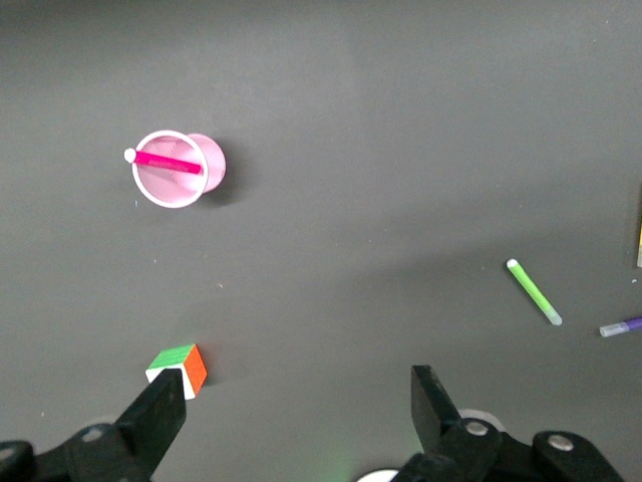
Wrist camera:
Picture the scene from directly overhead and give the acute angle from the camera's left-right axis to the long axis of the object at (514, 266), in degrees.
48 deg
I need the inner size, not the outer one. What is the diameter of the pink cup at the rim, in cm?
8.2 centimetres
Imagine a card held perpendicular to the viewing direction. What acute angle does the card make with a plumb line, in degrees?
74 deg
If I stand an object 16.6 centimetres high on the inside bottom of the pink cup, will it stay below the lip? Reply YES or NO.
NO
